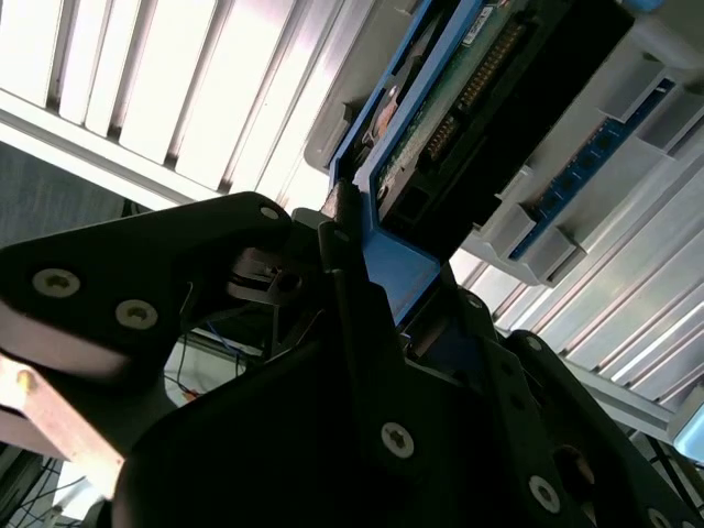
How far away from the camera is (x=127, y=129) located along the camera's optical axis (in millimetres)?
289

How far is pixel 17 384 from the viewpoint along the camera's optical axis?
0.068m

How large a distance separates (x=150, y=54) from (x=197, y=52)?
1.16 inches

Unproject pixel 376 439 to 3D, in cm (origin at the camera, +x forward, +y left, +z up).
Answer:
(6.4, -0.4, -2.6)

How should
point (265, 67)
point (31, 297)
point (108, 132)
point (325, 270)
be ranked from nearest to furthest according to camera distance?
point (31, 297)
point (325, 270)
point (265, 67)
point (108, 132)

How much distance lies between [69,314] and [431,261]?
3.65 inches

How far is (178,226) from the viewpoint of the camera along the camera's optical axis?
9.3 cm

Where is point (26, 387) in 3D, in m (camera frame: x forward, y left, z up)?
(0.067, 0.051, -0.020)

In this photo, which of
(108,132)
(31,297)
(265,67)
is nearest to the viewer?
(31,297)

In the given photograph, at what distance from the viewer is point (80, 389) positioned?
0.066m

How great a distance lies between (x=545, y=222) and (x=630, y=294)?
5.08 inches

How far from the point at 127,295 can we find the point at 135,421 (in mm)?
20

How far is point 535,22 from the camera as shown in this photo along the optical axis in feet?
0.326

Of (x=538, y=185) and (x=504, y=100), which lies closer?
(x=504, y=100)

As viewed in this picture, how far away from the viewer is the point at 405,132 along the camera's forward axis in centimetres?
15.0

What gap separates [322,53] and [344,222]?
17.5cm

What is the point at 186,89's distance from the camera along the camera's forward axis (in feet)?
0.904

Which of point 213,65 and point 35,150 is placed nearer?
point 213,65

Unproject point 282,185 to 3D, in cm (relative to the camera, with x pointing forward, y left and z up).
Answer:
(30.8, 4.8, 5.3)

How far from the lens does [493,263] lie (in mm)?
327

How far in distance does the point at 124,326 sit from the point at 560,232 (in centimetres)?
30.2

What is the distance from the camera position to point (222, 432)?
0.063 meters

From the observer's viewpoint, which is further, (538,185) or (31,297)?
(538,185)
